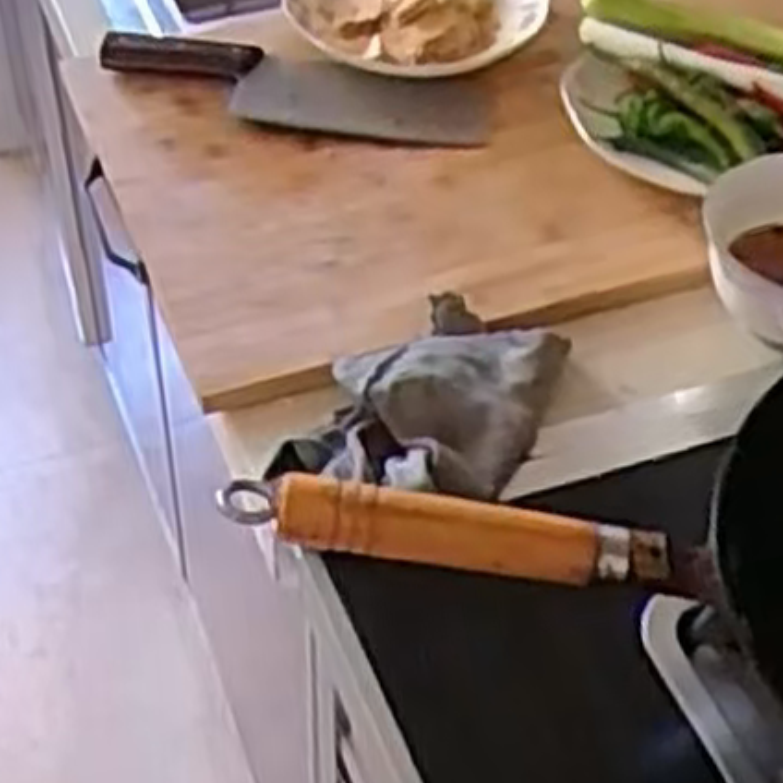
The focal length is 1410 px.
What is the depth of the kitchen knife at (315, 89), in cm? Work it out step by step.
Opposite edges: (98, 58), (488, 126)
Real span parallel to the image plane ≈ 30.0 cm
Apparent span = sqrt((488 - 98)^2 + (126 - 58)^2) = 396 px
Distance from the camera = focal length * real span / apparent span = 1410 * 30.0 / 396 = 106.8 cm
